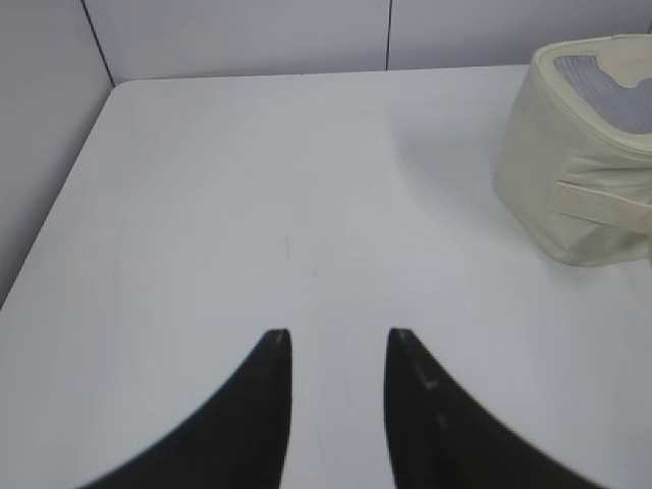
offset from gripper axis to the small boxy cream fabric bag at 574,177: 187 millimetres to the right; 31 millimetres down.
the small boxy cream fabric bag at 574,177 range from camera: 390 millimetres.
